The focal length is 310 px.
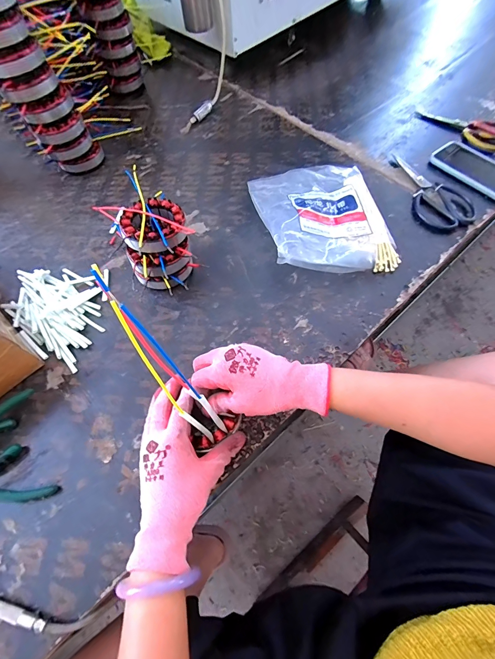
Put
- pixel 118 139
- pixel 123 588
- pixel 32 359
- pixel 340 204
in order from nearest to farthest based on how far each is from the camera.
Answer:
pixel 123 588
pixel 32 359
pixel 340 204
pixel 118 139

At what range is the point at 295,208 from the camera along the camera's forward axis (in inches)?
19.55

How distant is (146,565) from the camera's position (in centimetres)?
25.4

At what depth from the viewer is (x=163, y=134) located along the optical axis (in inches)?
26.07

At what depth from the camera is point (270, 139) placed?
63.8 centimetres

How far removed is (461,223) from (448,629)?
1.759 ft

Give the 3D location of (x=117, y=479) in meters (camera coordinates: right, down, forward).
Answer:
(-0.147, 0.170, 0.354)

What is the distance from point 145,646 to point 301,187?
0.61 metres

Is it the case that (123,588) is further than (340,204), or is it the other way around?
(340,204)

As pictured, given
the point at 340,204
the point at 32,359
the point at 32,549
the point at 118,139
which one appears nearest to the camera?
the point at 32,549

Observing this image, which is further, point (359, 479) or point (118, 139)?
point (359, 479)

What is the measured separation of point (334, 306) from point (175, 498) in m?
0.32

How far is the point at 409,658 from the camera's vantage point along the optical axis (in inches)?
11.86

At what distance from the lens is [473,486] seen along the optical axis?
396mm

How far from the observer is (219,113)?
0.69 metres

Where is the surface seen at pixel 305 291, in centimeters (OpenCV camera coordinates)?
(8.6, -5.6, 46.8)

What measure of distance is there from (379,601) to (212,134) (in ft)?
2.68

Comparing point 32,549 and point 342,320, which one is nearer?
point 32,549

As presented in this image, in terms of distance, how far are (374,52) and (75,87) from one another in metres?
0.76

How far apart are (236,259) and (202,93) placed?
1.621ft

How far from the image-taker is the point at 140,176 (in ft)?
1.98

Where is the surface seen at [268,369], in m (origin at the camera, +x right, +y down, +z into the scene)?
(0.021, 0.040, 0.313)

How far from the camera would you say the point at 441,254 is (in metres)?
0.48
